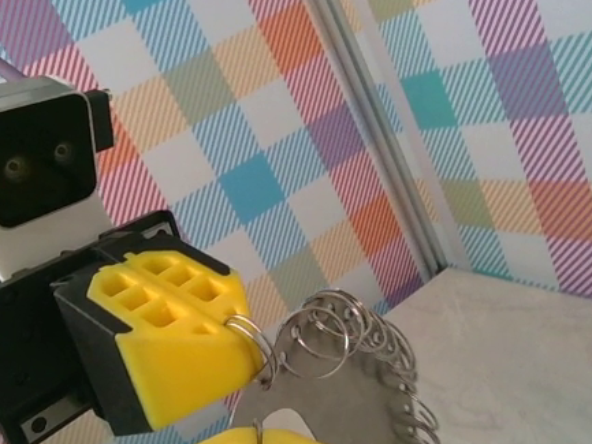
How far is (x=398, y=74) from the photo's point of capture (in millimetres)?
853

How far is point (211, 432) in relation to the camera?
86.5 centimetres

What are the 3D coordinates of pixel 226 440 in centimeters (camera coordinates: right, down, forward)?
(-1.1, 3.5, 8.2)

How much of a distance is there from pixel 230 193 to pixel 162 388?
27.59 inches

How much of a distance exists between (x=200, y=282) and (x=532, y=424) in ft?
1.78

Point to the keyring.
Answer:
(367,399)

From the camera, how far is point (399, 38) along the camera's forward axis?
0.81m

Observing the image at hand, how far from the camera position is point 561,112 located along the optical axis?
0.66 meters

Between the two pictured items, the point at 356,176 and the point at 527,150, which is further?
the point at 356,176

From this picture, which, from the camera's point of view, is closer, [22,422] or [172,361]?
[172,361]

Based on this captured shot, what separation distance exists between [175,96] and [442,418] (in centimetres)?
57.4

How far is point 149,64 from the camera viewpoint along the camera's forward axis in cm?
77.7

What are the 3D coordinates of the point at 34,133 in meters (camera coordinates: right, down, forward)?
(-0.085, -0.029, 0.170)

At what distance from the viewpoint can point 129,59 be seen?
764 millimetres

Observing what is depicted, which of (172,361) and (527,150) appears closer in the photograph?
(172,361)

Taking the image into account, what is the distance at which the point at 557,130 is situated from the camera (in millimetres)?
674

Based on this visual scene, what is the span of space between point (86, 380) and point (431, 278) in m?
0.90

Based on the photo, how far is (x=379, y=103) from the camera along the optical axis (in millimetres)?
921
